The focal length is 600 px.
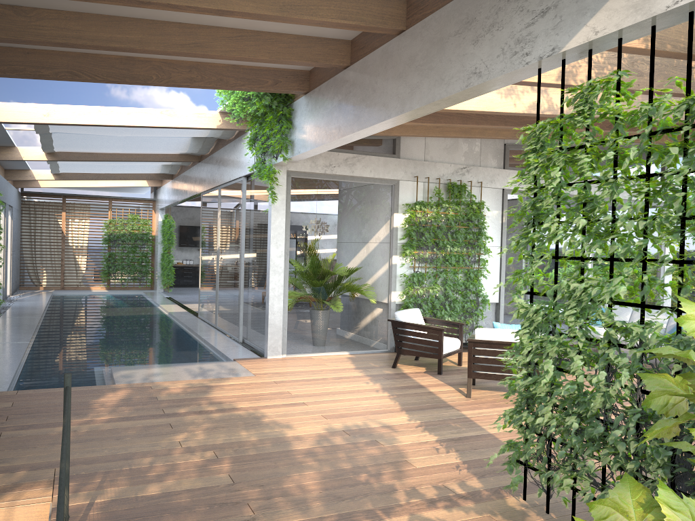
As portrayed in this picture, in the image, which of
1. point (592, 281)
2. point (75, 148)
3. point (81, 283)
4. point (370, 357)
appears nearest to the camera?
point (592, 281)

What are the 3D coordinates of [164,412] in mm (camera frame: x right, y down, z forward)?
(-1693, 1411, 5572)

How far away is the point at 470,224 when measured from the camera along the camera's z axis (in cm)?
952

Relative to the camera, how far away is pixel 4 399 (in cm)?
585

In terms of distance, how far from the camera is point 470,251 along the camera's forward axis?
9.66 m

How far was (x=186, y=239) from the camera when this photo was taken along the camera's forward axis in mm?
22482

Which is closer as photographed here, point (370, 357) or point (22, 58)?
point (22, 58)

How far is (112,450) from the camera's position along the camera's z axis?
4.53 metres

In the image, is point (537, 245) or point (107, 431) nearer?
point (537, 245)

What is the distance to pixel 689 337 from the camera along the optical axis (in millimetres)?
2735

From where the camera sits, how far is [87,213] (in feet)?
65.2

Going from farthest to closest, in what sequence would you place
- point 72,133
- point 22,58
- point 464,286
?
1. point 72,133
2. point 464,286
3. point 22,58

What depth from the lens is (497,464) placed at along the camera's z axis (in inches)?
176

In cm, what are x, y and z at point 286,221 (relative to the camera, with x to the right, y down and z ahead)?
(-87, -55, 850)

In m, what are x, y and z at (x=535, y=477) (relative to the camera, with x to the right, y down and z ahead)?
(1.32, 1.52, 4.23)

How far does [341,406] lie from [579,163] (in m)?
3.65

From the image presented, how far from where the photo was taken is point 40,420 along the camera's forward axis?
5.22m

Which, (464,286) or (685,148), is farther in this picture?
(464,286)

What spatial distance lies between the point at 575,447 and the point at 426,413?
8.50ft

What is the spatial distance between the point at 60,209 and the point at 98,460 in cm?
1729

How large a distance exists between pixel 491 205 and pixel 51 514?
317 inches

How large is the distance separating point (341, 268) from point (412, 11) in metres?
4.55

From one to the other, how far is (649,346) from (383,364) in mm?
5535
